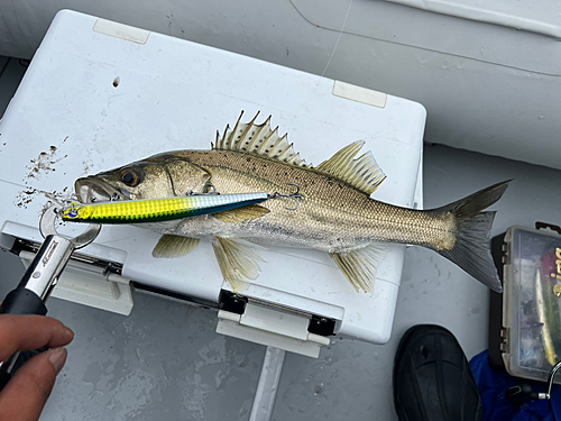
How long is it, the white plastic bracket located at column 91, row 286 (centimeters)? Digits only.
12.9

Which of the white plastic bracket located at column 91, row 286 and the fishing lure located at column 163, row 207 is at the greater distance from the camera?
white plastic bracket

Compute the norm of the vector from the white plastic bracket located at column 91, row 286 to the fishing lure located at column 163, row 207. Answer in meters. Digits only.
0.212

